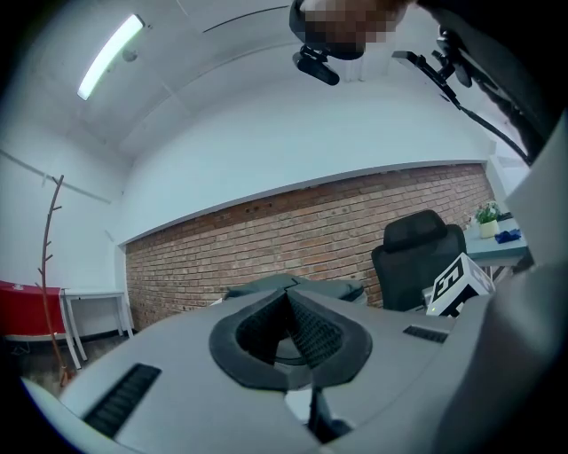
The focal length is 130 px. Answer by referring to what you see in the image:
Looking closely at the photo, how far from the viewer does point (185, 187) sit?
3.614 feet

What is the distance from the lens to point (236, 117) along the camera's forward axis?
1.19 metres

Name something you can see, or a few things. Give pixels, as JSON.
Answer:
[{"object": "bare coat rack", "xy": [42, 270]}]

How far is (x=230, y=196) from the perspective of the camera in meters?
0.98

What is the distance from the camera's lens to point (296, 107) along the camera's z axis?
1077 mm

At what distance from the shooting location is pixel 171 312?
1.00 m

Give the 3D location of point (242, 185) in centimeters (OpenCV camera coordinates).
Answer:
(-32.1, -30.2, 97.5)

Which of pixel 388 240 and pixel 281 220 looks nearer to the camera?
pixel 388 240

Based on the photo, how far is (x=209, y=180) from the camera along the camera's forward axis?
3.451 feet

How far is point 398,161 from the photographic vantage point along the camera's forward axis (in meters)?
0.81

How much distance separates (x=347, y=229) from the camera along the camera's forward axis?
0.91 metres

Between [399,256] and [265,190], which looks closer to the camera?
[399,256]

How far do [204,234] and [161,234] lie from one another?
2.355ft

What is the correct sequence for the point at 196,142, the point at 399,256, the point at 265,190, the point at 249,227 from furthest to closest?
the point at 196,142
the point at 249,227
the point at 265,190
the point at 399,256

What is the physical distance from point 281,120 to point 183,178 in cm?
112.3

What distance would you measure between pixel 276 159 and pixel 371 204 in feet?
2.64

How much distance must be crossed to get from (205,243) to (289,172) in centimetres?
93.3

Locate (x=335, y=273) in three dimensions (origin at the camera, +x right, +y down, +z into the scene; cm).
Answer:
(34.7, 32.9, 85.7)
